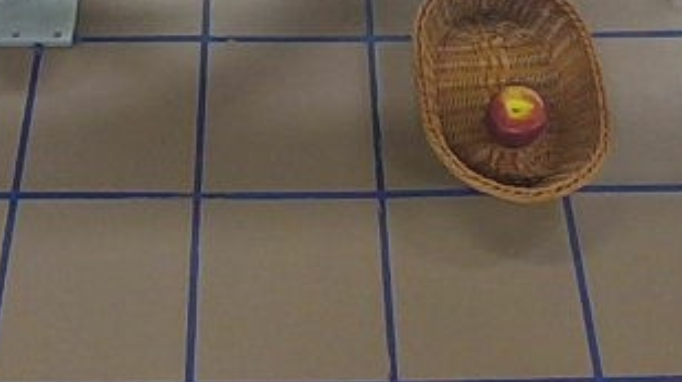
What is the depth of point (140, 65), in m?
1.160
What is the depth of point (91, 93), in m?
1.141
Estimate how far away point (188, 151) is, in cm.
109.1
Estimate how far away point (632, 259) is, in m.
1.012
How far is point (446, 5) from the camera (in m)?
1.156
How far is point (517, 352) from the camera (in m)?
0.959
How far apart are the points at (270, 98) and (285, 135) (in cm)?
6.1
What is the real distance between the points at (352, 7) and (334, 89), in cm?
14.0
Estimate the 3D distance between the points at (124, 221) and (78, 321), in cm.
13.3
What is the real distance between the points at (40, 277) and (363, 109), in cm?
47.2
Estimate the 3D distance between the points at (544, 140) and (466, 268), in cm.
20.5
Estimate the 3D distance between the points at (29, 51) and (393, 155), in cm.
53.9
